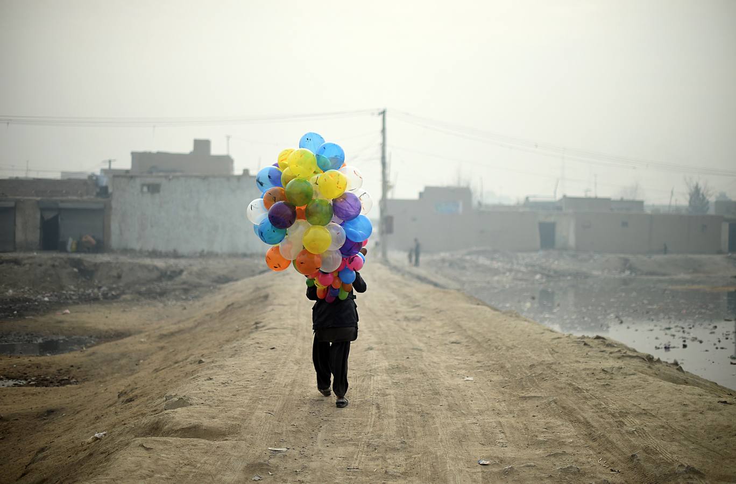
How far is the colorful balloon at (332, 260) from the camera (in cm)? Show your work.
Opposite edges: (329, 249), (329, 273)
True span ≈ 25.3 cm
Apparent span = 273 - 249 = 24 px
Focal length ≈ 550 px
Distance from the camera = focal length * true span / apparent span = 550 * 25.3 / 24 = 579.8 cm
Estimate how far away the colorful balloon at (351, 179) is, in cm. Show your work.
Opposite edges: (345, 165), (354, 190)
True span ≈ 30.0 cm
Apparent span = sqrt((354 - 345)^2 + (190 - 165)^2) = 27 px
Distance from the camera = focal length * true span / apparent span = 550 * 30.0 / 27 = 611.1 cm
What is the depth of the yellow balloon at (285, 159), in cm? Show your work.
Opposite edges: (290, 147), (281, 170)
True span ≈ 27.3 cm
Apparent span = sqrt((290 - 281)^2 + (170 - 147)^2) = 25 px
Distance from the camera = focal length * true span / apparent span = 550 * 27.3 / 25 = 600.6 cm
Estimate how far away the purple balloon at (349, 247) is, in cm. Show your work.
Opposite edges: (341, 246), (359, 251)
True span ≈ 20.9 cm
Apparent span = sqrt((359 - 341)^2 + (251 - 246)^2) = 19 px
Distance from the camera = focal length * true span / apparent span = 550 * 20.9 / 19 = 605.0 cm
